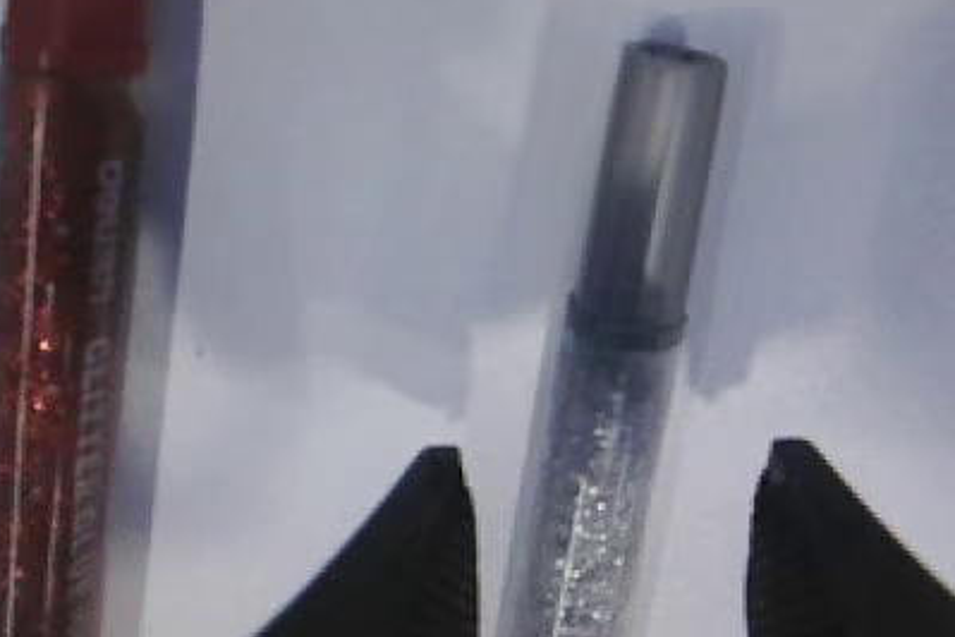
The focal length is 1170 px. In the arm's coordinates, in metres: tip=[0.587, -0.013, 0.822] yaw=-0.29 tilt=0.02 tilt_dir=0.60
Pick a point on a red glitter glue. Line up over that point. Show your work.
Red glitter glue: at (61, 302)
Where the gripper would land: (602, 399)
Offset right in the image ~ -0.058 m
Offset up in the image ~ 0.013 m
Image right, in the arm's axes = (cos(yaw), sin(yaw)) = (cos(-0.29), sin(-0.29)) = (0.958, -0.286)
Image up, in the arm's axes = (-sin(yaw), cos(yaw)) = (0.286, 0.958)
Move = offset right * image right + offset up * image up = -0.058 * (0.958, -0.286) + 0.013 * (0.286, 0.958) = (-0.052, 0.029) m
Target = tip + move = (0.587, -0.013) + (-0.052, 0.029) = (0.535, 0.016) m
Distance to move = sqrt((-0.052)**2 + 0.029**2) = 0.060 m
Lined up before moving (within 0.02 m)? 0.060 >= 0.02, so no
